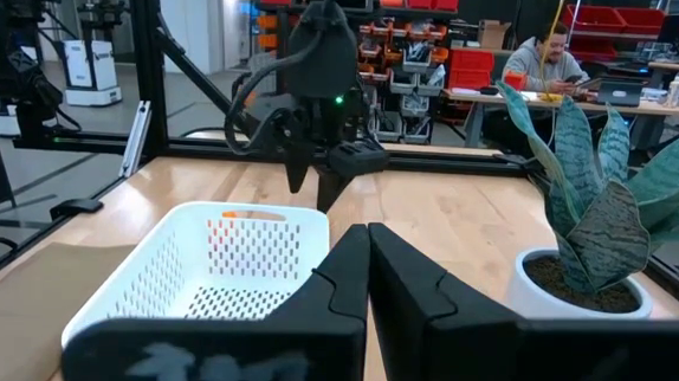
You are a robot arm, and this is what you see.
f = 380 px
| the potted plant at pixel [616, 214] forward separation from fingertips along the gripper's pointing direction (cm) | 11.3 |
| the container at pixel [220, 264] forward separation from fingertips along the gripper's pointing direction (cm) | 22.6 |
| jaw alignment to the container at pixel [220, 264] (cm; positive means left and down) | [11.6, 16.2] |
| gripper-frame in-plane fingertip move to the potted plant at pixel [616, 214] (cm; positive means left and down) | [-16.6, 5.0] |
